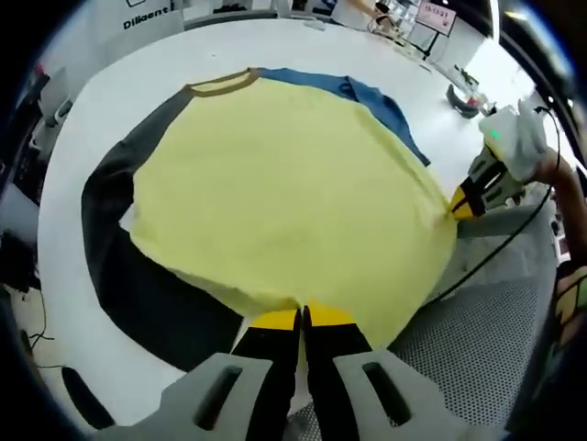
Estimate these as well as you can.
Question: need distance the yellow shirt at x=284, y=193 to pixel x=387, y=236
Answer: 11.4 cm

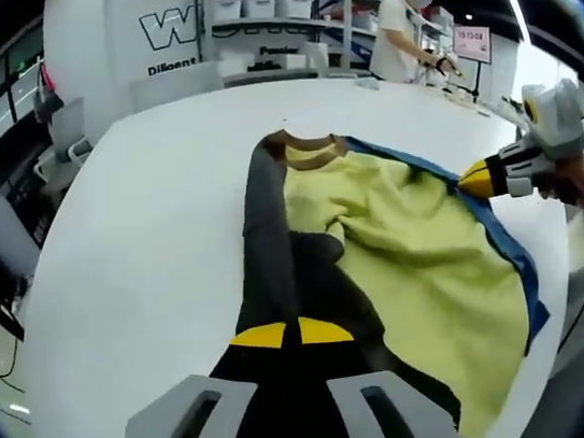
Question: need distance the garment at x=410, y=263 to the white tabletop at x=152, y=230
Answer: 25.1 cm

